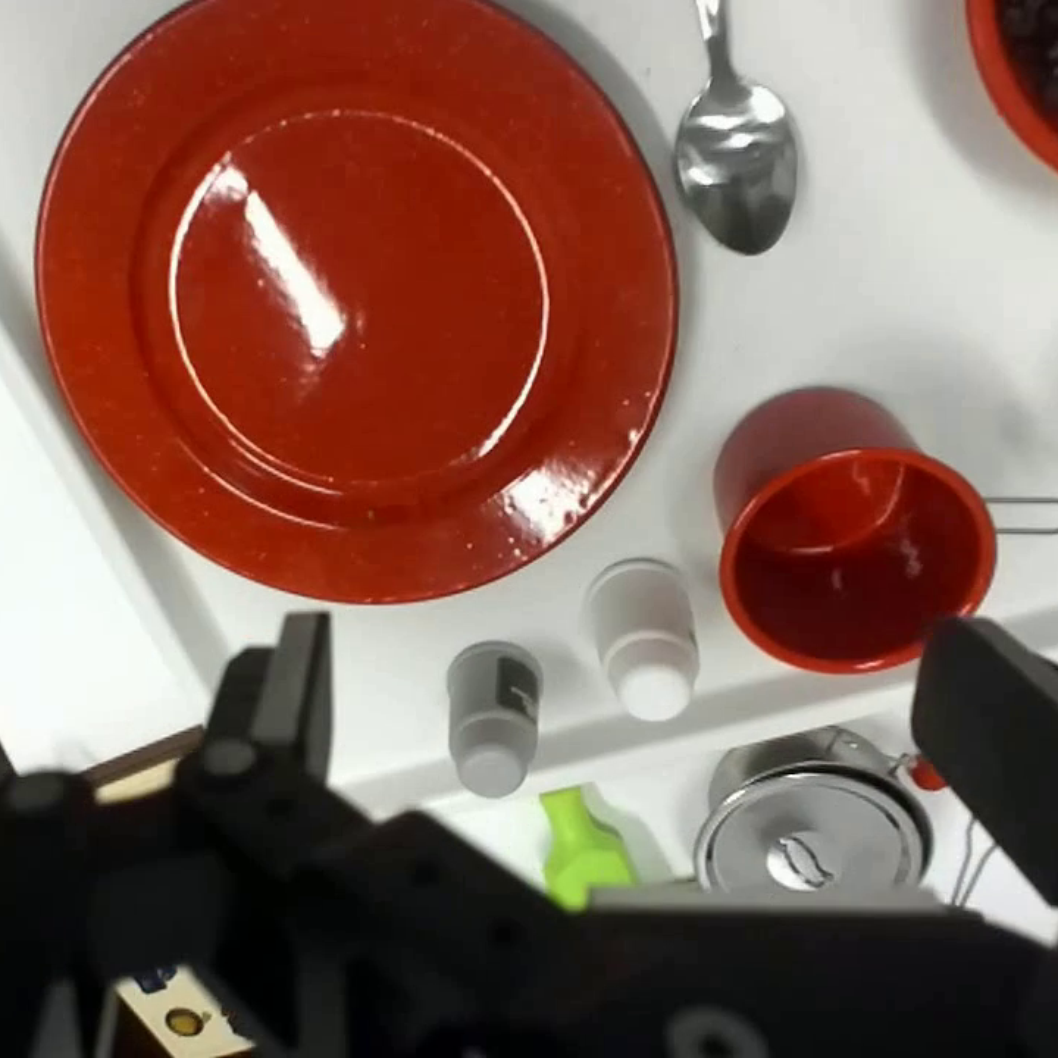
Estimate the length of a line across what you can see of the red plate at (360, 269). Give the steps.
Real size ≈ 25.9 cm
Edges: (38, 301), (675, 301)
Size in pixels = 675 - 38 = 637 px
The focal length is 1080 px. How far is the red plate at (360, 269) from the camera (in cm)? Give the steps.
Depth = focal length · real size / size in pixels = 1080 · 25.9 / 637 = 43.9 cm
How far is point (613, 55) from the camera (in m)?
0.39
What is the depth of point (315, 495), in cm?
48.4
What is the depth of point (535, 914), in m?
0.09
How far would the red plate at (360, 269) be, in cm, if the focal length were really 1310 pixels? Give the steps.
Depth = focal length · real size / size in pixels = 1310 · 25.9 / 637 = 53.3 cm
